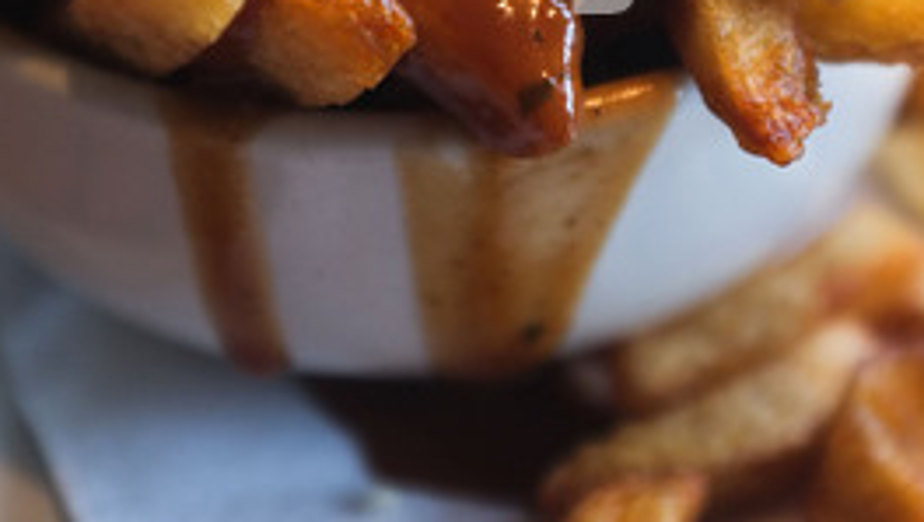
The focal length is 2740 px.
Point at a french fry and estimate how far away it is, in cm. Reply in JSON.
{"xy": [729, 429], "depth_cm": 37.9}
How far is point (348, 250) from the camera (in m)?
0.36
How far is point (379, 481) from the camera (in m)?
0.38
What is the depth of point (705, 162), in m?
0.36
